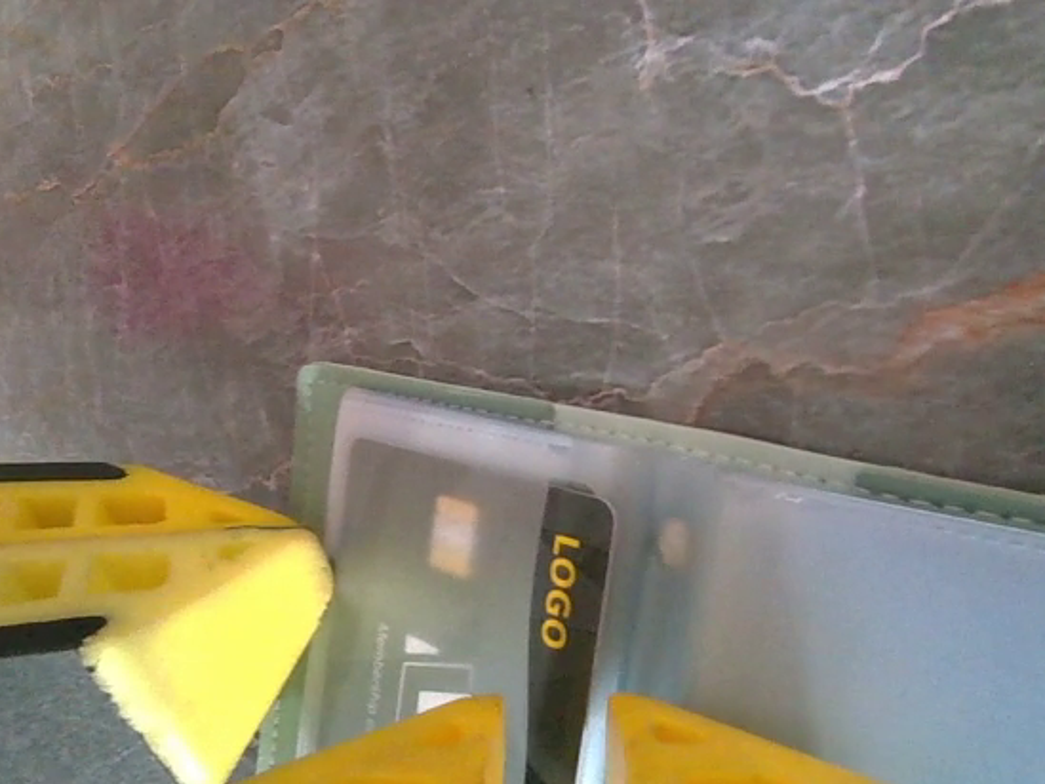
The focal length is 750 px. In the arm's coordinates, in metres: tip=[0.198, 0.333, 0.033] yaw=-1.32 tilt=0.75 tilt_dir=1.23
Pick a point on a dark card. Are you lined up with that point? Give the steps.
Dark card: at (571, 665)
Spot straight below the gripper: (601, 706)
Offset right in the picture: about -0.005 m
Offset up in the picture: about 0.004 m
Picture right, in the arm's axes = (cos(yaw), sin(yaw)) = (cos(-1.32), sin(-1.32)) = (0.248, -0.969)
Picture up, in the arm's axes = (-sin(yaw), cos(yaw)) = (0.969, 0.248)
Move = offset right * picture right + offset up * picture up = -0.005 * (0.248, -0.969) + 0.004 * (0.969, 0.248) = (0.003, 0.006) m
Target = tip + move = (0.198, 0.333) + (0.003, 0.006) = (0.201, 0.339) m
Length of the move = sqrt(0.003^2 + 0.006^2) = 0.007 m
Lined up (within 0.02 m)? 0.007 < 0.02, so yes
